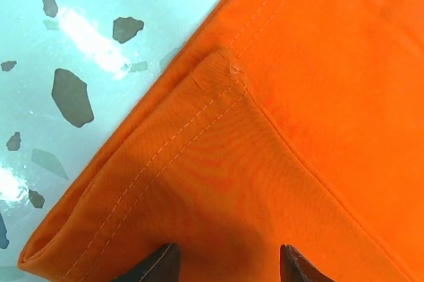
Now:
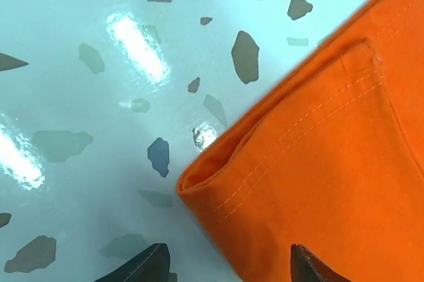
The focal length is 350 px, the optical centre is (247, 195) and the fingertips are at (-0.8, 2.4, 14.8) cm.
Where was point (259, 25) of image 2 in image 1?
[80, 57]
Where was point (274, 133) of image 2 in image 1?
[125, 173]
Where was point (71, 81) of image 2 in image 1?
out of view
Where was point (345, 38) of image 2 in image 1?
[195, 51]
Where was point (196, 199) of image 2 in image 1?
[43, 266]
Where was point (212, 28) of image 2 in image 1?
[19, 72]
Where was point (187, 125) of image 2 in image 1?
[17, 187]
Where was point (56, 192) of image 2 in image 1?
out of view
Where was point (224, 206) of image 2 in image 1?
[78, 266]
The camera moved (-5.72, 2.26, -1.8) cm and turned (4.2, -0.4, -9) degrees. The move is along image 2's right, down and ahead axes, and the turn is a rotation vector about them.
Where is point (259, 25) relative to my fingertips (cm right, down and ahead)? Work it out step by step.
Same point in image 1: (80, 57)
Lens distortion: small
Corrected for the turn = (80, 57) rotated by (-4.2, 0.4, 9) degrees = (109, 63)
Parallax in x = 109 - 259 = -150 px
Pixels from centre = 109 - 247 = -138 px
Depth = (focal length · move right - pixels from centre · move ahead) / parallax = (350 · (-5.72) - (-138) · (-1.8)) / (-150) = (-2002 - 248.4) / (-150) = -2250.4 / (-150) = 15.0 cm
Right of the camera = (x - centre x) · depth / focal length = (259 - 247) · 15.0 / 350 = 0.5 cm
Down from the camera = (y - centre y) · depth / focal length = (25 - 195) · 15.0 / 350 = -7.3 cm
From the fingertips = (right, down, depth) - fingertips = (0.5, -7.3, 15.0) - (-0.8, 2.4, 14.8) = (1.3, -9.7, 0.2) cm
Between the fingers? no
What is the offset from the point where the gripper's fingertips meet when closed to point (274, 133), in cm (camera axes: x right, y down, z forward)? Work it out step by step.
Same point in image 1: (125, 173)
Lens distortion: small
Corrected for the turn = (125, 173) rotated by (-4.2, 0.4, 9) degrees = (131, 180)
Parallax in x = 131 - 274 = -143 px
Pixels from centre = 131 - 247 = -116 px
Depth = (focal length · move right - pixels from centre · move ahead) / parallax = (350 · (-5.72) - (-116) · (-1.8)) / (-143) = (-2002 - 208.8) / (-143) = -2210.8 / (-143) = 15.5 cm
Right of the camera = (x - centre x) · depth / focal length = (274 - 247) · 15.5 / 350 = 1.2 cm
Down from the camera = (y - centre y) · depth / focal length = (133 - 195) · 15.5 / 350 = -2.7 cm
From the fingertips = (right, down, depth) - fingertips = (1.2, -2.7, 15.5) - (-0.8, 2.4, 14.8) = (2.0, -5.1, 0.7) cm
Between the fingers? no
